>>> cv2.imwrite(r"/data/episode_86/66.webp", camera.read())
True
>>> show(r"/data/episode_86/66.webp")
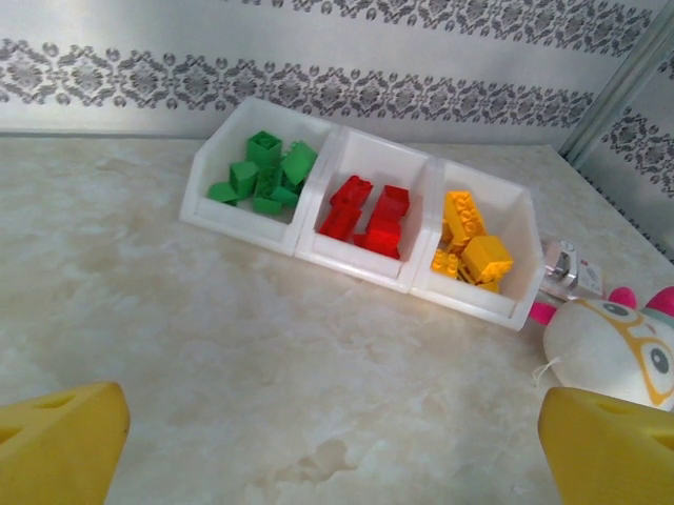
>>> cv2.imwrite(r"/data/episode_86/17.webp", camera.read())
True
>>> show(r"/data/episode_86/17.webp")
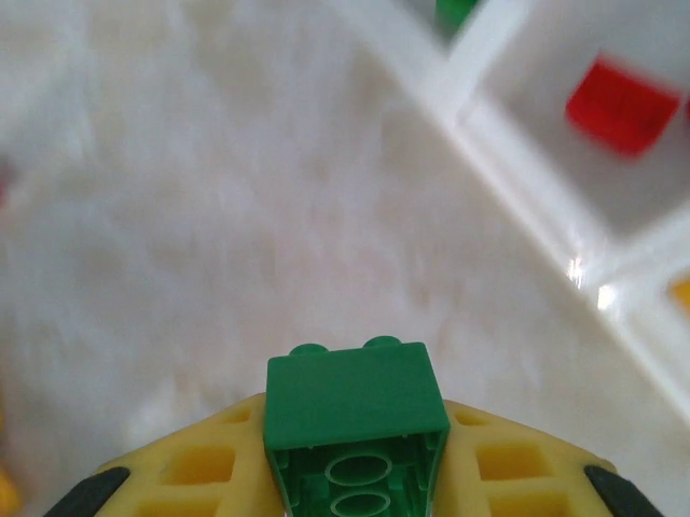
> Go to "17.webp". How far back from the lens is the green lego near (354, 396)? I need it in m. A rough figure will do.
Depth: 0.07 metres.
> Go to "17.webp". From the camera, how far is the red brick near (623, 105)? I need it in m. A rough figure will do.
The red brick near (623, 105) sits about 0.22 metres away.
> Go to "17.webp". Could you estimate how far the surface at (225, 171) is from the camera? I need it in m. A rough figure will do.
That's 0.27 metres.
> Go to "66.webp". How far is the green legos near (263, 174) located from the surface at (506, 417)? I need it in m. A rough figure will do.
Close to 0.36 metres.
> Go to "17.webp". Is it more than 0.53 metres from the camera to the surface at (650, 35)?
nope
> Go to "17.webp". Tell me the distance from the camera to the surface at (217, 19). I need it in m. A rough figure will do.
The surface at (217, 19) sits about 0.29 metres away.
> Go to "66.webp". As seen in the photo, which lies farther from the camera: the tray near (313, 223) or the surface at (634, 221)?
That would be the surface at (634, 221).
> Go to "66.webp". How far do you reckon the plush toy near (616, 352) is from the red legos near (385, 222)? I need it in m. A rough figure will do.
Just about 0.24 metres.
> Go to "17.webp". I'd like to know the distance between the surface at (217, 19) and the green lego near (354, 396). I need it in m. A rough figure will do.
My estimate is 0.30 metres.
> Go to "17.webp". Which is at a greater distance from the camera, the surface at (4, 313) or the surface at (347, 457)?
The more distant is the surface at (4, 313).
